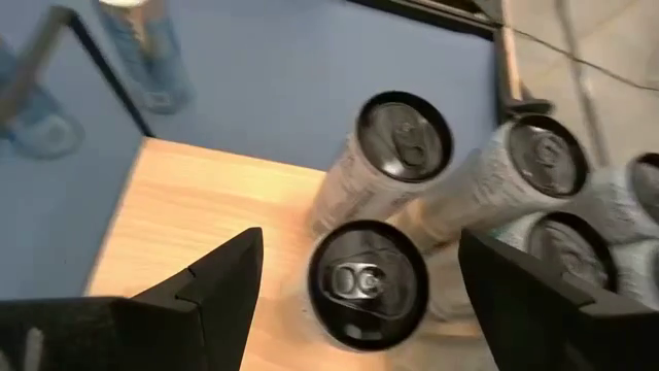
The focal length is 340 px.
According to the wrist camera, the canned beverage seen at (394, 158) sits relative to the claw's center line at 1.0 cm up.
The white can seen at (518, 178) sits 12.2 cm from the gripper's fingertips.
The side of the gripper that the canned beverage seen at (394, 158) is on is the right.
